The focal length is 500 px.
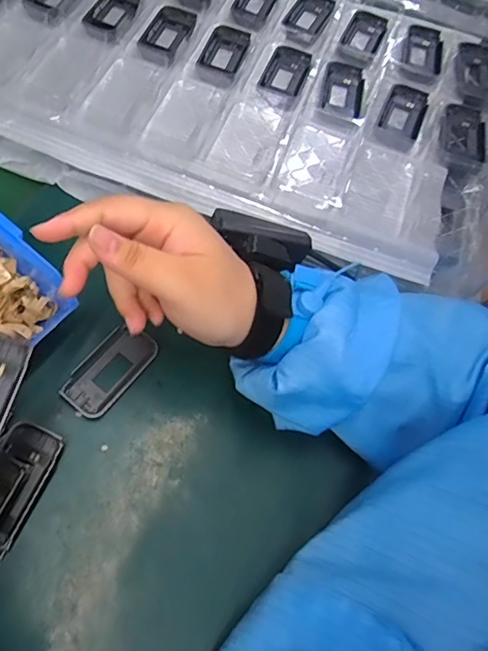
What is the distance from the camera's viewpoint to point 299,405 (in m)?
0.328

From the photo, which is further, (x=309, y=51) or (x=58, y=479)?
(x=309, y=51)

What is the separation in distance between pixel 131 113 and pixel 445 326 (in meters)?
0.297

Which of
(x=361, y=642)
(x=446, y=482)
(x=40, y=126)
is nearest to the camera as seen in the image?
(x=361, y=642)

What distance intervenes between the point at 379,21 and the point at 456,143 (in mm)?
164

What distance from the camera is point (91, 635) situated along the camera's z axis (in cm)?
31.2

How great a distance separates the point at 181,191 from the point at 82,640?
12.40 inches

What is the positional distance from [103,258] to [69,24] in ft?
0.991

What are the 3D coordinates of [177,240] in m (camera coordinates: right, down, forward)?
(-0.038, -0.049, 0.278)

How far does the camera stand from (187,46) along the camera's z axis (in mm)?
440

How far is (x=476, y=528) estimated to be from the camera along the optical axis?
0.262m

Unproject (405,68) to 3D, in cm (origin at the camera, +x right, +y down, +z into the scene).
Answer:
(15.1, -24.3, 46.8)

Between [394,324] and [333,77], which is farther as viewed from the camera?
[333,77]

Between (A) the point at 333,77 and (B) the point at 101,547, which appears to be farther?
(A) the point at 333,77

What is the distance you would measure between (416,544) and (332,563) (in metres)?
0.047

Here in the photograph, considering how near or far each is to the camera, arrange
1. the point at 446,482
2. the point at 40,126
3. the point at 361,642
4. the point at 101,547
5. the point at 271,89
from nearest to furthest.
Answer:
the point at 361,642 < the point at 446,482 < the point at 101,547 < the point at 40,126 < the point at 271,89

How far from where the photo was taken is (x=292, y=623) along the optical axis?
0.895 feet

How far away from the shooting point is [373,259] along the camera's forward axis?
1.312ft

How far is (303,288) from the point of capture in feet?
1.056

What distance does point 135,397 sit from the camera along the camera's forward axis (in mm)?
373

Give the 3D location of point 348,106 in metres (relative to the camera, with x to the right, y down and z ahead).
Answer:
(0.095, -0.203, 0.455)

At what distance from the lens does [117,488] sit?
1.137ft

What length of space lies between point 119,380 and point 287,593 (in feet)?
0.587
